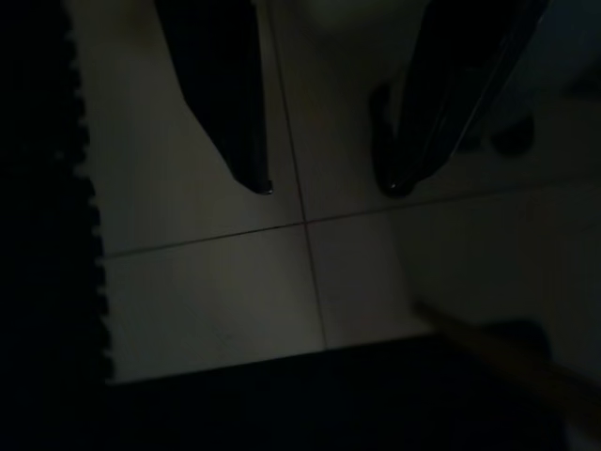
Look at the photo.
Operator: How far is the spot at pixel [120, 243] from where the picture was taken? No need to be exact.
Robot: That's 29 inches.
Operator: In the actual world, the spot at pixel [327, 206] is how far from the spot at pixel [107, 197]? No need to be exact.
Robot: Estimated: 18 inches.
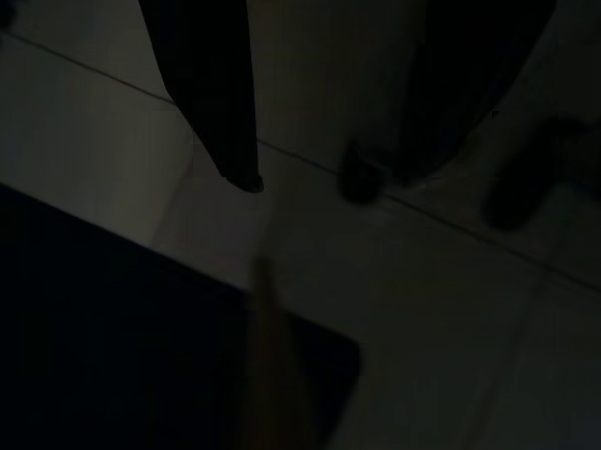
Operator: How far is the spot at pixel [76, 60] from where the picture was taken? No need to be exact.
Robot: That's 29 inches.
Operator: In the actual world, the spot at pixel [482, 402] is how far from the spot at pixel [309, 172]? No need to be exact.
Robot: Estimated: 19 inches.
